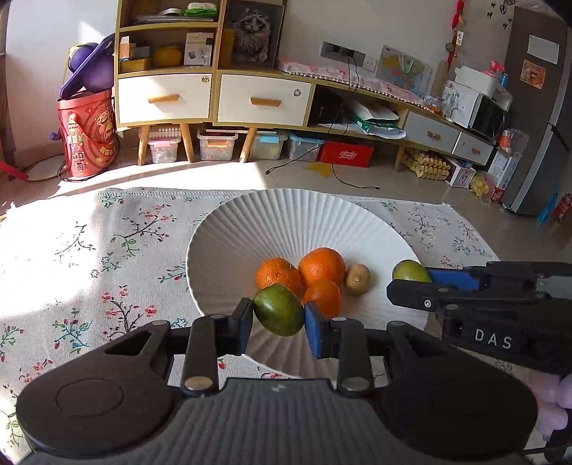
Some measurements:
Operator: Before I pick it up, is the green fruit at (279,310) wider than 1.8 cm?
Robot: Yes
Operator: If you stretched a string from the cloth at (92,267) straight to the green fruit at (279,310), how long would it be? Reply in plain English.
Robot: Best guess: 19.1 cm.
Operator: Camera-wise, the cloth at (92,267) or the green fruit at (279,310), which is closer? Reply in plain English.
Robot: The closer one is the green fruit.
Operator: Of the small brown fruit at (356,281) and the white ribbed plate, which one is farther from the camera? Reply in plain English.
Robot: I think the white ribbed plate.
